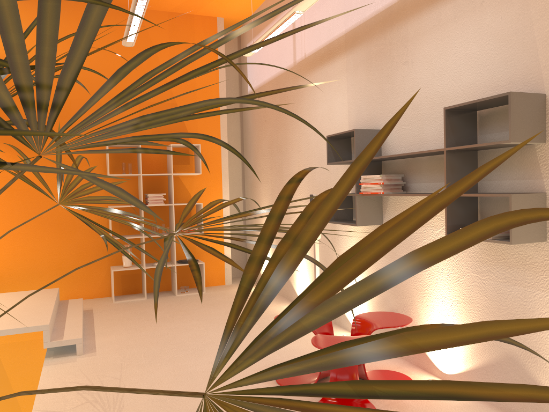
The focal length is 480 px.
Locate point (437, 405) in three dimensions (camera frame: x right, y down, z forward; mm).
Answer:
(1019, 1246, 2967)

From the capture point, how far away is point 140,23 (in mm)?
3995

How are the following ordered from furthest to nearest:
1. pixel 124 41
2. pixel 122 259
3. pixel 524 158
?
1. pixel 122 259
2. pixel 124 41
3. pixel 524 158

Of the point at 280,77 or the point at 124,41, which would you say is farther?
the point at 280,77

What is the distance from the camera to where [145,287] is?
6121 mm

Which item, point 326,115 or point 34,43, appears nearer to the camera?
point 326,115

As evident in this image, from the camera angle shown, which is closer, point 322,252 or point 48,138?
point 322,252

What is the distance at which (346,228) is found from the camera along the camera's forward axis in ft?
14.8

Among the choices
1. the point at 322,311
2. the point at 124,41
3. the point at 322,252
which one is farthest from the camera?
the point at 322,252

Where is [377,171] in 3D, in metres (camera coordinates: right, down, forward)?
(0.85, -0.28, 3.93)

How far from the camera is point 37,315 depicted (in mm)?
4270

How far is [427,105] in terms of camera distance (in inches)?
134

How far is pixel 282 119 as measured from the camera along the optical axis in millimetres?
5860

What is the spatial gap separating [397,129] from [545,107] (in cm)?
129

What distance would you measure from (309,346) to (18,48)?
381cm

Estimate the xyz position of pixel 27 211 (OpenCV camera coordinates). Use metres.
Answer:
(-3.10, 0.07, 5.95)

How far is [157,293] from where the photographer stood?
5.86ft

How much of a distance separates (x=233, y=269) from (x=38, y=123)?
6.75 meters

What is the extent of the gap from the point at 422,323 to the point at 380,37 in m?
2.29

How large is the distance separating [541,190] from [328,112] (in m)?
2.52

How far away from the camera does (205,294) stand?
6313 mm

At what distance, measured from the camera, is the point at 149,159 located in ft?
21.3

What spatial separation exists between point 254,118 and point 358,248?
6.15 meters
